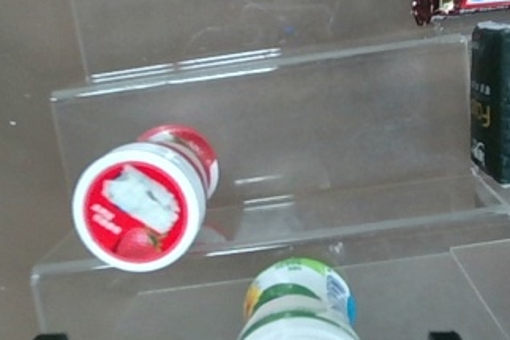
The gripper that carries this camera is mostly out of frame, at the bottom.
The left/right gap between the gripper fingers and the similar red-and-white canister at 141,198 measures 5.4 centimeters to the left.
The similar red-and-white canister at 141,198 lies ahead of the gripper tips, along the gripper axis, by 10.4 centimeters.
